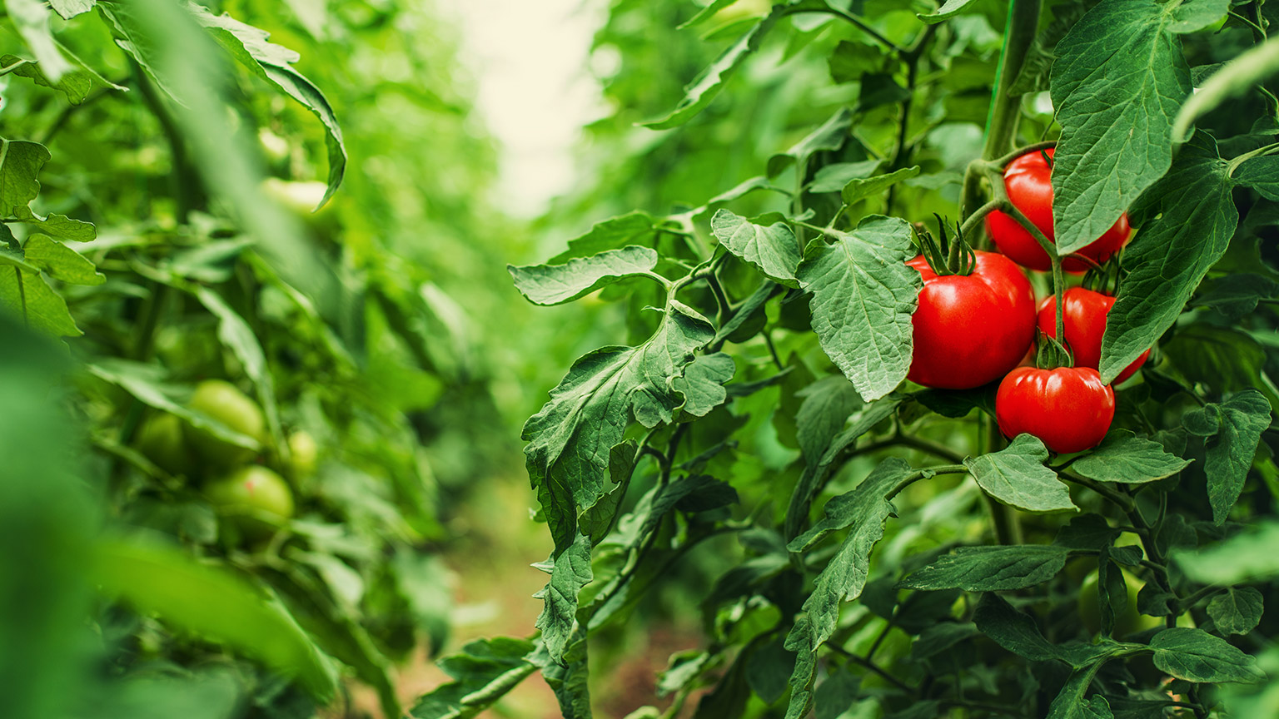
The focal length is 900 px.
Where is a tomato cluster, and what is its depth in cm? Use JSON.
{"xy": [1007, 321], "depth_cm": 43.7}
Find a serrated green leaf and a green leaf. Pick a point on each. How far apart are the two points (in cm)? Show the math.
Serrated green leaf: at (1168, 252), depth ≈ 40.5 cm
Green leaf: at (839, 576), depth ≈ 40.0 cm
Offset in the image plane ≈ 20.7 cm
Depth offset = 40.5 - 40.0 = 0.5 cm
Straight-line distance = √(offset in the image plane² + depth offset²) = √(20.7² + 0.5²) = 20.7 cm
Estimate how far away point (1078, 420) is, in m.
0.412
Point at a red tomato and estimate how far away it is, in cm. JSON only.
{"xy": [1040, 214], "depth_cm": 44.8}
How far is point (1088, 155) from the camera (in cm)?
40.0
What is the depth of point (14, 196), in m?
0.462
